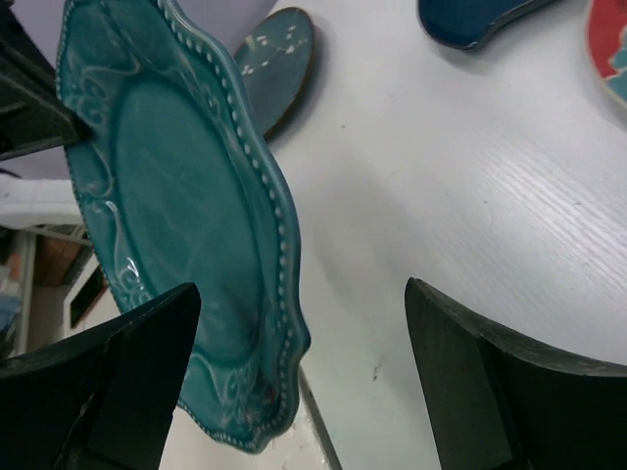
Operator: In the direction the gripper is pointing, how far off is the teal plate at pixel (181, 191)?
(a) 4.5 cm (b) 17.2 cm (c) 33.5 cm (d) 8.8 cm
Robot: (a) 4.5 cm
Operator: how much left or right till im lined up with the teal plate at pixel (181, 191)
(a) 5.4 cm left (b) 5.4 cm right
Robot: (a) 5.4 cm left
